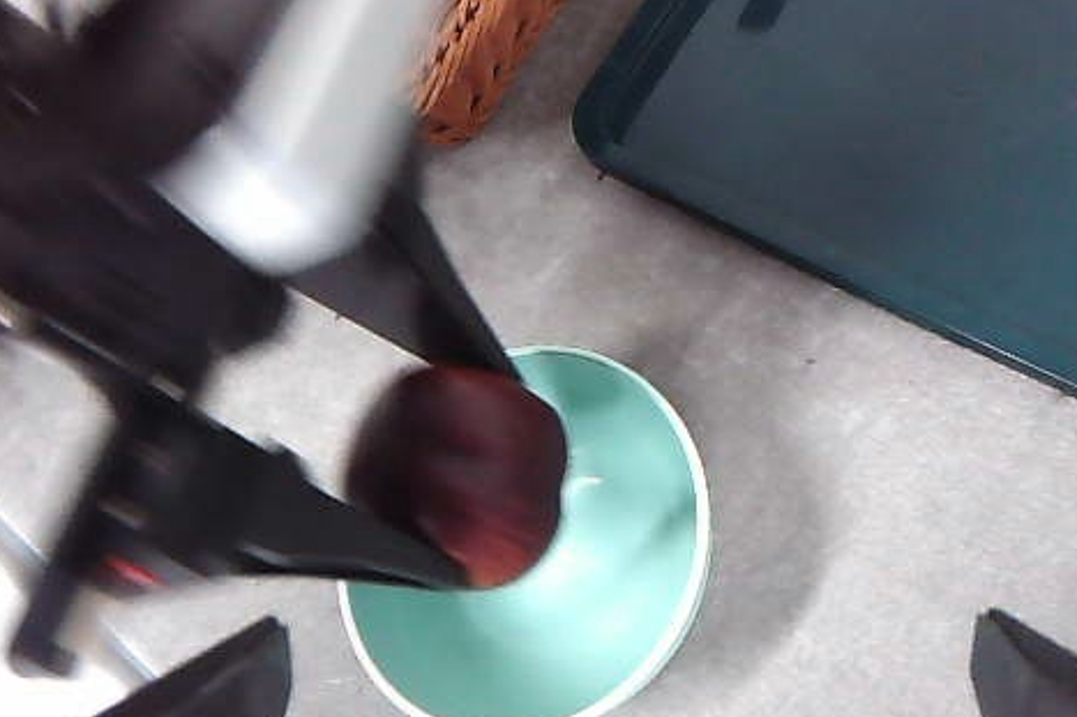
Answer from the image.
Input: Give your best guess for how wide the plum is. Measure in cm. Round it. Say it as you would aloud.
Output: five centimetres
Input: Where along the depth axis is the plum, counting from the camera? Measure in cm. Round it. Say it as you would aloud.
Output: twenty-four centimetres
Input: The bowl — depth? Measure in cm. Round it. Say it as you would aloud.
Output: thirty-five centimetres
